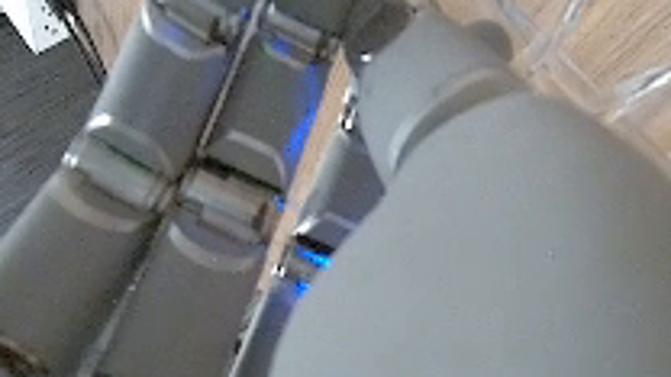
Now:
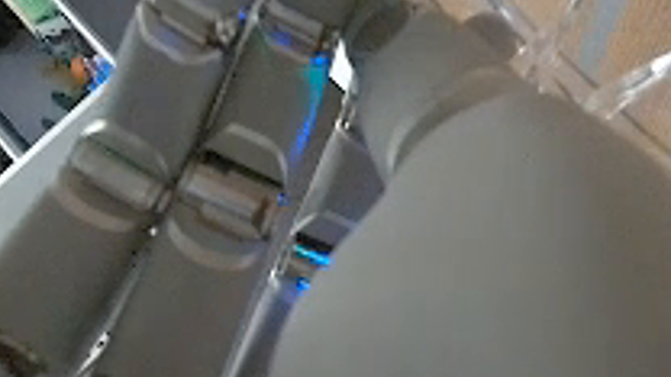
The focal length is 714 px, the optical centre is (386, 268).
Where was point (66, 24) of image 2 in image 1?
out of view
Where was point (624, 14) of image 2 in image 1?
hidden
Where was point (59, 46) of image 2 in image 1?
out of view
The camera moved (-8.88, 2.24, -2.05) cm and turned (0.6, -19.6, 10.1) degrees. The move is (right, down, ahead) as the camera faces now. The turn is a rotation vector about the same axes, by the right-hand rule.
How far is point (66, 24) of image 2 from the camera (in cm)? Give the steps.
In image 1: out of view, so can't triangulate
Estimated depth ≈ 183.5 cm
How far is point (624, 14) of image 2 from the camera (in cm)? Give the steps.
In image 1: hidden, so can't triangulate
Estimated depth ≈ 43.1 cm
